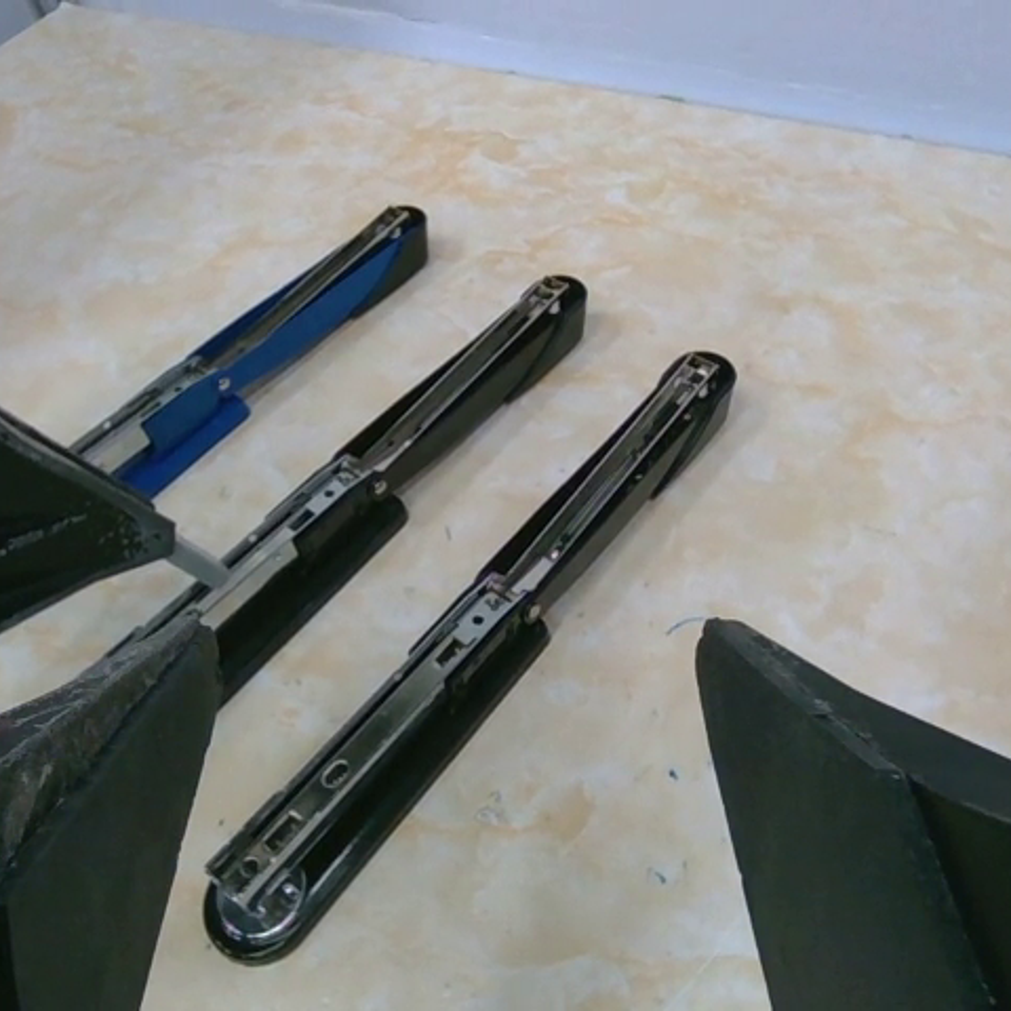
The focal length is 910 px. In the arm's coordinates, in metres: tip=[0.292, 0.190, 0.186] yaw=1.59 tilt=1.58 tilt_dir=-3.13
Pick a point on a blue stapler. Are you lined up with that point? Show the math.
Blue stapler: pixel (186, 411)
Going straight down, the gripper lands at: (536, 941)
Gap right in the picture ≈ -0.147 m
Gap up in the picture ≈ 0.221 m
Picture right, in the arm's axes = (cos(yaw), sin(yaw)) = (cos(1.59), sin(1.59)) = (-0.019, 1.000)
Picture up, in the arm's axes = (-sin(yaw), cos(yaw)) = (-1.000, -0.019)
Move = gap right · picture right + gap up · picture up = -0.147 · (-0.019, 1.000) + 0.221 · (-1.000, -0.019) = (-0.218, -0.151) m
Target = tip + move = (0.292, 0.190) + (-0.218, -0.151) = (0.074, 0.039) m
Length of the move = √((-0.218)² + (-0.151)²) = 0.265 m
Lined up (within 0.02 m)? 0.265 ≥ 0.02, so no
